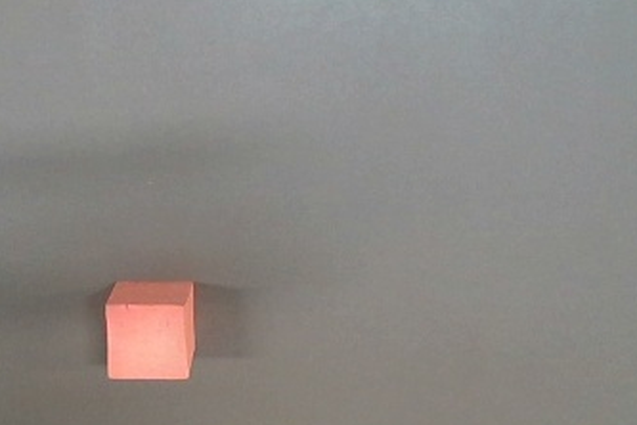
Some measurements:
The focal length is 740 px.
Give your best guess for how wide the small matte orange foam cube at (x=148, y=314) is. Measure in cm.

6.5

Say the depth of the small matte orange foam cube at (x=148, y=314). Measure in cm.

56.0

